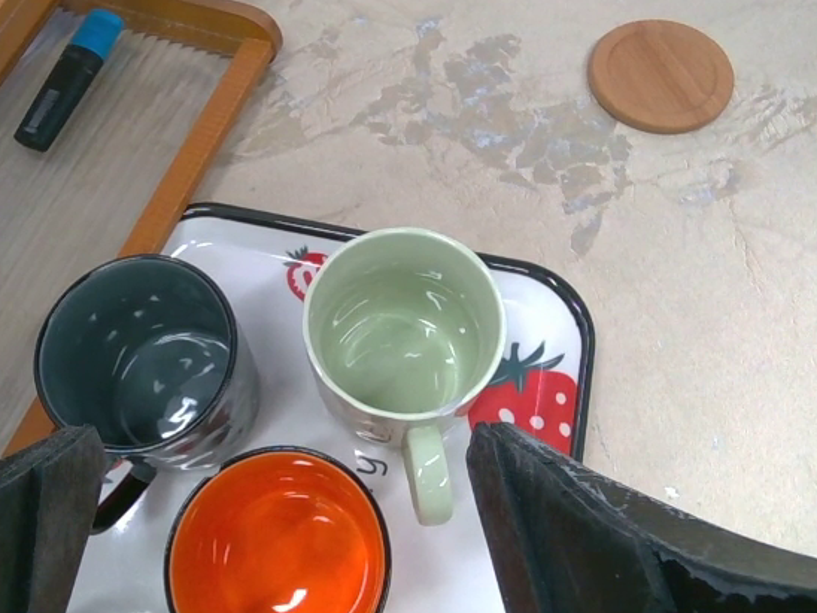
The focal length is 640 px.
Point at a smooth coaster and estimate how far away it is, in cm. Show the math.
Position in the image: (661, 70)
Opposite edges: (589, 77), (732, 77)
Size in pixels = 732 - 589 = 143 px
Real size ≈ 9.1 cm
Distance from the camera = focal length * real size / size in pixels = 640 * 9.1 / 143 = 40.7 cm
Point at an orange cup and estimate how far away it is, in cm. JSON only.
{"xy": [278, 548], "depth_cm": 32.4}
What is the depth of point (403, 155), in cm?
40.9
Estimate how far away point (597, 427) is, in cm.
34.3
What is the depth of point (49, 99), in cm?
40.0
